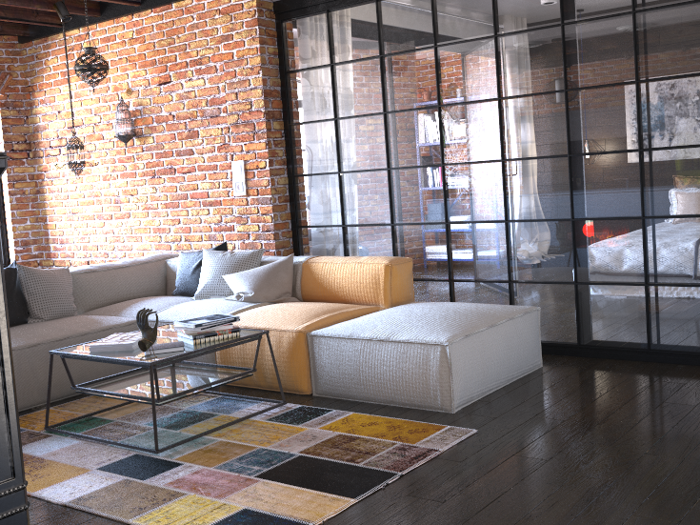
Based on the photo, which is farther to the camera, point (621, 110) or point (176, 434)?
point (621, 110)

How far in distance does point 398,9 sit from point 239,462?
3.24m

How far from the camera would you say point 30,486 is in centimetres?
344

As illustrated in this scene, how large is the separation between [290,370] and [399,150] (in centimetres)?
180

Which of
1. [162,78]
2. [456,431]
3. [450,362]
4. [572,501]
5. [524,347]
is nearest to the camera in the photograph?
[572,501]

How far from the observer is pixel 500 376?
14.4 ft

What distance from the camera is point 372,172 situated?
5.75 metres

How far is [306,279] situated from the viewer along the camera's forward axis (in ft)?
17.9

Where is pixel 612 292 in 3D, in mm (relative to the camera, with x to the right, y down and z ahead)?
(1510, 169, 4825)

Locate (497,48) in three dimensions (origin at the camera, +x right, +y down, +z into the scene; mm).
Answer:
(895, -1300, 5072)

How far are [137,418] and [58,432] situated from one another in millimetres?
386

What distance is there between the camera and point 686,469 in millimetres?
3095

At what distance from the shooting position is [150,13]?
663 centimetres

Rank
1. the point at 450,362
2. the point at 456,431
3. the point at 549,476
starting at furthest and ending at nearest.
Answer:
the point at 450,362 → the point at 456,431 → the point at 549,476

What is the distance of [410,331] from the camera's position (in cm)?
423

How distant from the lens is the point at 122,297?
19.7 ft

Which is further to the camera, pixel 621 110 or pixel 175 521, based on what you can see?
pixel 621 110

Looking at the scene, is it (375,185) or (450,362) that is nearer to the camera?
(450,362)

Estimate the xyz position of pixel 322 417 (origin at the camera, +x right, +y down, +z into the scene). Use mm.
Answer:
(-132, 747, 4094)

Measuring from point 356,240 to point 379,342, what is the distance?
1.76m

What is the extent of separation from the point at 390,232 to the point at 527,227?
1.02 metres

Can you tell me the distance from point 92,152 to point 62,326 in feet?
8.61

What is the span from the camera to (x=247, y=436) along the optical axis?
3880 mm
